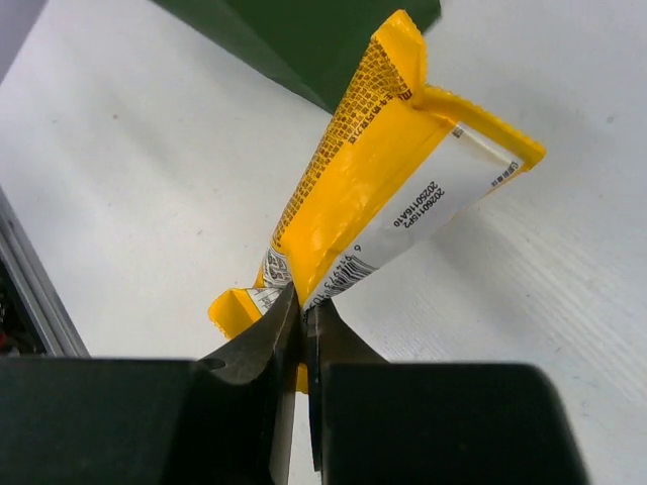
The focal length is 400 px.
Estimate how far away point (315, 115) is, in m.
0.347
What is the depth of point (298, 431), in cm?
5.5
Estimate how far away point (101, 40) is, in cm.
49.2
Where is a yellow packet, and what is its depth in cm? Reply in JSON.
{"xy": [407, 154], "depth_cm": 10.6}
